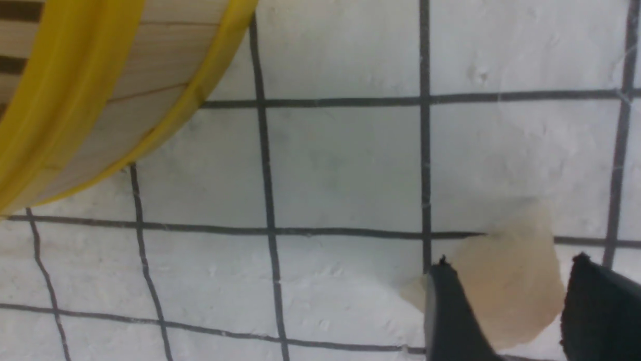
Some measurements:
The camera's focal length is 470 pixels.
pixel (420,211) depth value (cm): 14
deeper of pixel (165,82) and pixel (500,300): pixel (500,300)
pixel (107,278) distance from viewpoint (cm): 18
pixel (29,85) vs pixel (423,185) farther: pixel (423,185)
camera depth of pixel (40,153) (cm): 9
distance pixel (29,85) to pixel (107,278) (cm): 11
